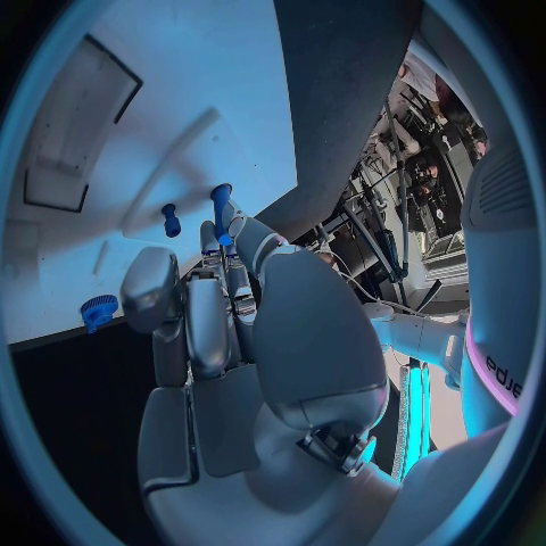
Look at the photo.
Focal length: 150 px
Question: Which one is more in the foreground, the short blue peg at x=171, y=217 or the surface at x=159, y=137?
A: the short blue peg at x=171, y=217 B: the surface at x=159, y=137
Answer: B

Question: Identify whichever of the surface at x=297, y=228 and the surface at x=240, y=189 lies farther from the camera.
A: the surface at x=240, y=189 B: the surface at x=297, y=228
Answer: B

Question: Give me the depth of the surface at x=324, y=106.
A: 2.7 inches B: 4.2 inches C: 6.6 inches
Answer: B

